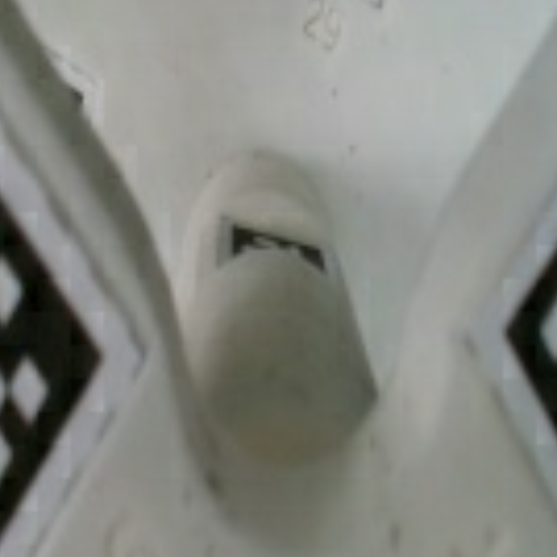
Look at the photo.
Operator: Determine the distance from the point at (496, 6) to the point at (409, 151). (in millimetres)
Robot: I'd say 29 millimetres.
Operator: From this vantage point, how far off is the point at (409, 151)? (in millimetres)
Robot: It's roughly 178 millimetres from the lens.
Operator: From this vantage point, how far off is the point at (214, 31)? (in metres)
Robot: The point at (214, 31) sits about 0.169 metres away.
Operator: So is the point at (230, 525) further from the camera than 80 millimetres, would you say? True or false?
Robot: false
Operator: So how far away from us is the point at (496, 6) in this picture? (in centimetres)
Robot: I'd estimate 17.2 centimetres.
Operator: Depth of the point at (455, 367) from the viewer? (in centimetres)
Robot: It's roughly 5.7 centimetres from the lens.
